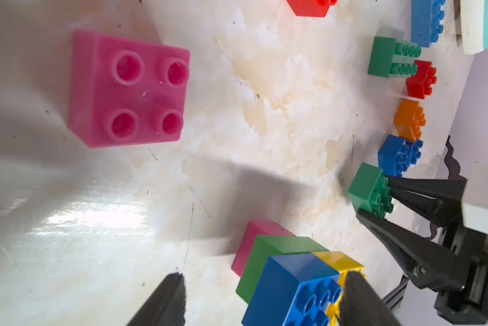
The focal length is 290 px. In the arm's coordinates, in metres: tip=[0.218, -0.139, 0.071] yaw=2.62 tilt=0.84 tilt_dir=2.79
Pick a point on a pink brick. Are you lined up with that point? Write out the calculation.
Pink brick: pixel (130, 77)
Going straight down, the gripper lands at: (163, 214)
Error right in the picture: about -0.017 m
Error up in the picture: about 0.063 m
Picture right, in the arm's axes = (cos(yaw), sin(yaw)) = (cos(2.62), sin(2.62)) = (-0.867, 0.498)
Picture up, in the arm's axes = (-sin(yaw), cos(yaw)) = (-0.498, -0.867)
Move = error right * picture right + error up * picture up = -0.017 * (-0.867, 0.498) + 0.063 * (-0.498, -0.867) = (-0.017, -0.063) m
Target = tip + move = (0.218, -0.139) + (-0.017, -0.063) = (0.201, -0.202) m
Length of the move = sqrt((-0.017)^2 + (-0.063)^2) = 0.065 m
Lined up (within 0.02 m)? 0.065 >= 0.02, so no
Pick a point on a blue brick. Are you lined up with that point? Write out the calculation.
Blue brick: pixel (296, 290)
Going straight down, the gripper lands at: (163, 214)
Error right in the picture: about 0.026 m
Error up in the picture: about -0.023 m
Picture right, in the arm's axes = (cos(yaw), sin(yaw)) = (cos(2.62), sin(2.62)) = (-0.867, 0.498)
Picture up, in the arm's axes = (-sin(yaw), cos(yaw)) = (-0.498, -0.867)
Move = error right * picture right + error up * picture up = 0.026 * (-0.867, 0.498) + (-0.023) * (-0.498, -0.867) = (-0.011, 0.033) m
Target = tip + move = (0.218, -0.139) + (-0.011, 0.033) = (0.207, -0.106) m
Length of the move = sqrt((-0.011)^2 + 0.033^2) = 0.035 m
Lined up (within 0.02 m)? 0.035 >= 0.02, so no
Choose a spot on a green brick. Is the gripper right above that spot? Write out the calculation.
Green brick: pixel (369, 193)
Going straight down, the gripper lands at: (163, 214)
Error right in the picture: about 0.172 m
Error up in the picture: about -0.057 m, ignoring height (the point only appears above the landing spot because of the viewpoint)
Picture right, in the arm's axes = (cos(yaw), sin(yaw)) = (cos(2.62), sin(2.62)) = (-0.867, 0.498)
Picture up, in the arm's axes = (-sin(yaw), cos(yaw)) = (-0.498, -0.867)
Move = error right * picture right + error up * picture up = 0.172 * (-0.867, 0.498) + (-0.057) * (-0.498, -0.867) = (-0.121, 0.135) m
Target = tip + move = (0.218, -0.139) + (-0.121, 0.135) = (0.097, -0.004) m
Length of the move = sqrt((-0.121)^2 + 0.135^2) = 0.181 m
Lined up (within 0.02 m)? 0.181 >= 0.02, so no
